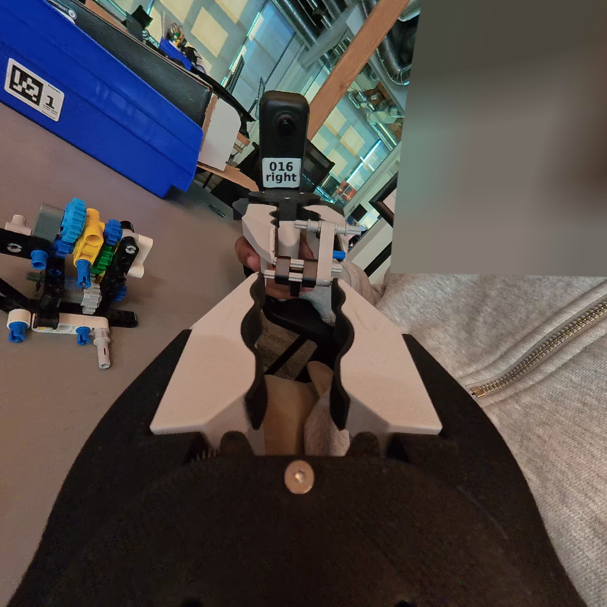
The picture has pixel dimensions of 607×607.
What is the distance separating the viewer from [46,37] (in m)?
0.23

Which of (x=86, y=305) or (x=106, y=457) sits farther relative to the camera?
(x=86, y=305)

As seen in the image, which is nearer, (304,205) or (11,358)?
(11,358)

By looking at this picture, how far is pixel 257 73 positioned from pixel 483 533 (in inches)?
261.20

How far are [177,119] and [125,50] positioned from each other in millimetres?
90

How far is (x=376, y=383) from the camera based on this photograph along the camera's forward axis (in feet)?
0.24

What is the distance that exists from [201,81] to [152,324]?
304 millimetres

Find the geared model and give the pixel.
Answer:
(75,272)

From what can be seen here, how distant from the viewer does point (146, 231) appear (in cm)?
25.9

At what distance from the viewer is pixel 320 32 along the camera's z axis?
14.046 feet

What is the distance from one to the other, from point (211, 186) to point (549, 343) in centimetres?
342.0

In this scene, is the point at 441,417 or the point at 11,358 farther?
the point at 11,358

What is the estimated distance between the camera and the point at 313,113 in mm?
2360

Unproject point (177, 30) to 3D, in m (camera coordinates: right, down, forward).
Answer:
(-0.860, -1.868, 1.743)

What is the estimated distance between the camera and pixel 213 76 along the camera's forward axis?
471.6cm

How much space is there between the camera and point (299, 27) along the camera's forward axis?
4.34m

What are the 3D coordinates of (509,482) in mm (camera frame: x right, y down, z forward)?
(43, 37, 53)

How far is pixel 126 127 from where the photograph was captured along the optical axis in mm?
278
